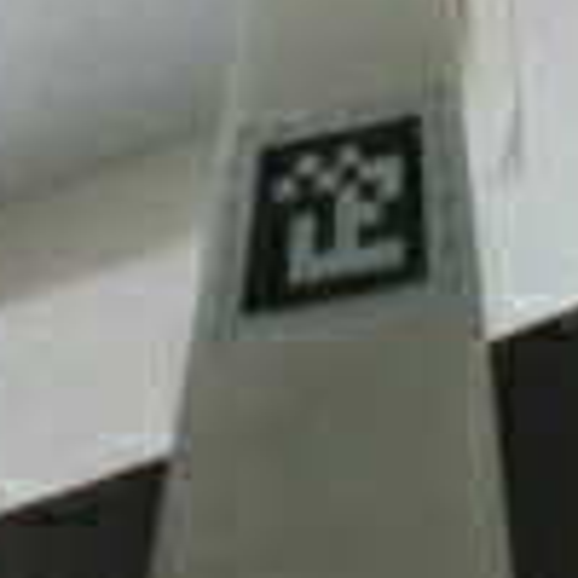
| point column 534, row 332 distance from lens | 21.6 centimeters |
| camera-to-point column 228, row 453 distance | 8.9 centimeters |
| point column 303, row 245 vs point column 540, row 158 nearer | point column 303, row 245 |
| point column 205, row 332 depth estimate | 10.0 centimeters |
